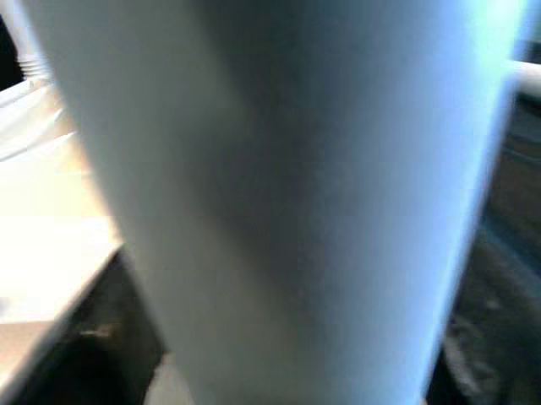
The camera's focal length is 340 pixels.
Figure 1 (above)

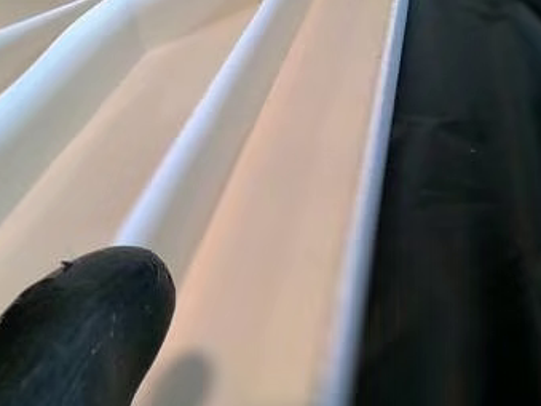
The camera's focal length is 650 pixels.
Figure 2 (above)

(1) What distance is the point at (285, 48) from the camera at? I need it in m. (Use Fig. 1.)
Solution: 0.040 m
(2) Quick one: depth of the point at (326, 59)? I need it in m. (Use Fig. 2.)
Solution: 0.255 m
